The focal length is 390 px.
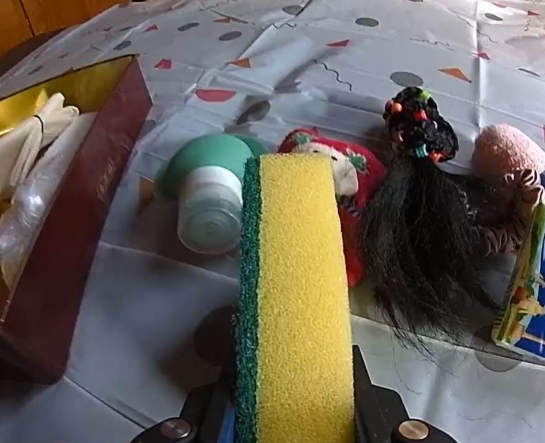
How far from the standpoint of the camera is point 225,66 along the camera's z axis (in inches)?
14.56

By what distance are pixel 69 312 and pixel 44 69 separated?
525 millimetres

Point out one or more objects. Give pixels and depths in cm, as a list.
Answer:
- yellow-and-green rectangular foam sponge [294, 299]: 9.9 cm

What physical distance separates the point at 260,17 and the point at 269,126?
268 mm

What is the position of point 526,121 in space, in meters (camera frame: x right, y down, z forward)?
(0.219, -0.093, 0.276)

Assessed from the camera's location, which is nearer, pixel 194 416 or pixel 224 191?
pixel 194 416

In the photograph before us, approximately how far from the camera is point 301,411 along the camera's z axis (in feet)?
0.274

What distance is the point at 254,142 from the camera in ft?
0.793

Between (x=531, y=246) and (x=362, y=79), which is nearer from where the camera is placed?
(x=531, y=246)

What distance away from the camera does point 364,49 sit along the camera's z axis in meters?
0.370

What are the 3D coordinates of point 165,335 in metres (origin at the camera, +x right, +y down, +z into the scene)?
(-0.055, 0.057, 0.184)

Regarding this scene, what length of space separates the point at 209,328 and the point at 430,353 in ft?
0.356

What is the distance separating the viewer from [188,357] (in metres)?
0.175

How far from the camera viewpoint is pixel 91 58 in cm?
48.4

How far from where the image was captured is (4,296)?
21.6 centimetres

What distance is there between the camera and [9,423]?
0.508ft

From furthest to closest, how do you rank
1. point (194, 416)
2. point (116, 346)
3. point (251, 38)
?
point (251, 38)
point (116, 346)
point (194, 416)

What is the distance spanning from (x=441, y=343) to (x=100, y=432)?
0.171 m
